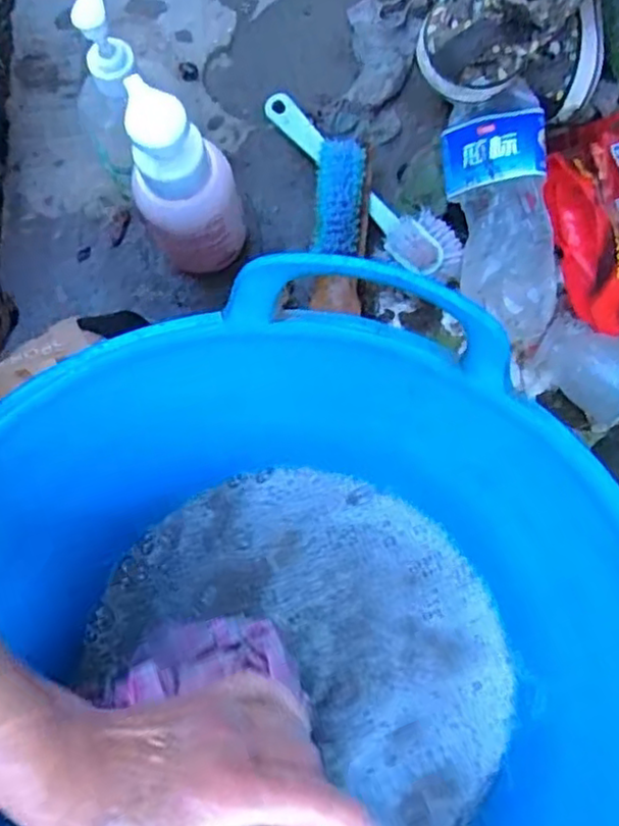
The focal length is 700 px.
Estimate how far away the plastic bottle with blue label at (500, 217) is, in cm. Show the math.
Edge pixels: (497, 95), (519, 355)
Actual size ≈ 19.2 cm
Size in the image = √((519 - 497)² + (355 - 95)²) = 261 px
Depth = focal length × actual size / size in the image = 700 × 19.2 / 261 = 51.5 cm
